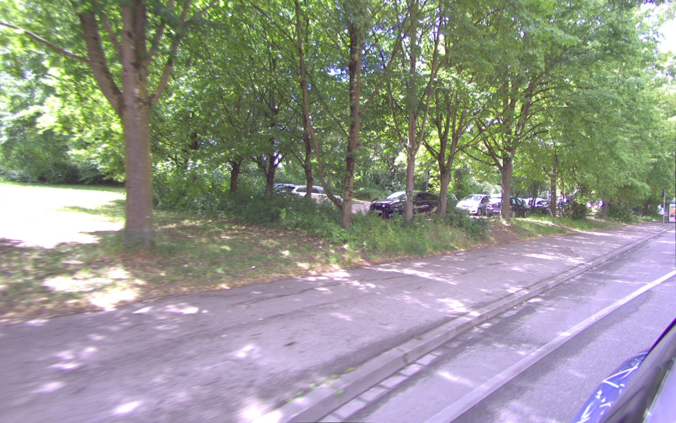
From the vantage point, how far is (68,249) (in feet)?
20.5

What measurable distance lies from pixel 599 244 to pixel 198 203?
15.5 m

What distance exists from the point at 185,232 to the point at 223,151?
10.1ft

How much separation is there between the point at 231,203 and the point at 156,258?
7.42 m

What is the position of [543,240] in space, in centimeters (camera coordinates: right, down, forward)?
(828, 123, 1375)

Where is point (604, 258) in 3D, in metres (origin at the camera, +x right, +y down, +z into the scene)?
(7.93, 1.45, 10.23)

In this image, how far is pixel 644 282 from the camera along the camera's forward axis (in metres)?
7.30

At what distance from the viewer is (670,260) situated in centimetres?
1046

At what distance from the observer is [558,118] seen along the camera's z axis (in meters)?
14.0

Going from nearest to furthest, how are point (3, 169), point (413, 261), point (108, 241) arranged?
point (108, 241) → point (413, 261) → point (3, 169)

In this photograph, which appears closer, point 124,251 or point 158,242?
point 124,251

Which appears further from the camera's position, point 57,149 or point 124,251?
point 57,149

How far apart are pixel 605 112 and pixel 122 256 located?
1406 cm

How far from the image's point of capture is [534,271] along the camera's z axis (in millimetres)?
7585

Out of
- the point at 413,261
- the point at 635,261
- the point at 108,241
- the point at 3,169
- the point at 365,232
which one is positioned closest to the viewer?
the point at 108,241

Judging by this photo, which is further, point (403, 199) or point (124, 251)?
point (403, 199)

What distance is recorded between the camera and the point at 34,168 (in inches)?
1041

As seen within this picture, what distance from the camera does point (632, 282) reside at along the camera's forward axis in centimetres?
721

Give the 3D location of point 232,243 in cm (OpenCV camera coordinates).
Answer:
(-221, 76, 765)

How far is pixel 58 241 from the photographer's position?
6708 millimetres

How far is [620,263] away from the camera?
32.0 feet

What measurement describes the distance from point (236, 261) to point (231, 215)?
20.0 ft

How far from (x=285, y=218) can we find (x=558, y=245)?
988 cm
